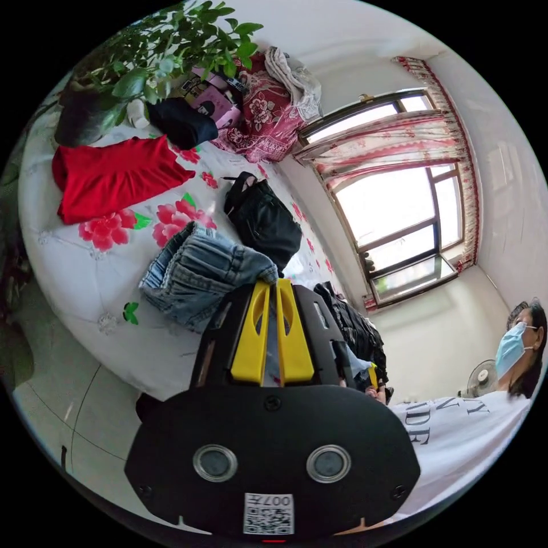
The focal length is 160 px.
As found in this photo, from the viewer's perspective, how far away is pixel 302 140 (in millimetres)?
1408

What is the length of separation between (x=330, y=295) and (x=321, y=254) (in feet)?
1.919

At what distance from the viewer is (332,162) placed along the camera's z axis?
144.9 cm

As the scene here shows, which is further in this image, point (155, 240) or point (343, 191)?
point (343, 191)

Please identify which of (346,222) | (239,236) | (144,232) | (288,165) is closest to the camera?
(144,232)

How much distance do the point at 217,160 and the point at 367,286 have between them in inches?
102.06

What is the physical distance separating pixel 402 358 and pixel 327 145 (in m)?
2.760

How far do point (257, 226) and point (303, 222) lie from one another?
1.109 meters

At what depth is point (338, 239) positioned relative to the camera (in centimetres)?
196.7

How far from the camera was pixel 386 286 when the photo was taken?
2438 mm

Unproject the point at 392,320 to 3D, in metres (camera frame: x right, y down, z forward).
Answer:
(1.855, 0.672, 2.132)

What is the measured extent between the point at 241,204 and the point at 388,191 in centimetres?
222.3

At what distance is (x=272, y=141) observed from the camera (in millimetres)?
985

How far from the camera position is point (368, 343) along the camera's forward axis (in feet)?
3.438

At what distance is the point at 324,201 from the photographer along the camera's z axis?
171.1cm

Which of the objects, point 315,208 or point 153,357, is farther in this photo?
point 315,208

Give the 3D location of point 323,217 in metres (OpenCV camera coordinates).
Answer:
(0.574, -0.742, 1.824)

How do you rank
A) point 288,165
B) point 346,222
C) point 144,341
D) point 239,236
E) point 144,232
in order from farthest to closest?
point 346,222 → point 288,165 → point 239,236 → point 144,232 → point 144,341

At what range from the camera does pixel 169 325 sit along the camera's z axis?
0.817 feet

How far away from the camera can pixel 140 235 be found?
0.247m

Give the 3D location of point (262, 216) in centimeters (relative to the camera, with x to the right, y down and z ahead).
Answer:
(-5.2, -22.8, 56.3)

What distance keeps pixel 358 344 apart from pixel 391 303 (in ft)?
5.572

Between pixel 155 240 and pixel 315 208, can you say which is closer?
pixel 155 240
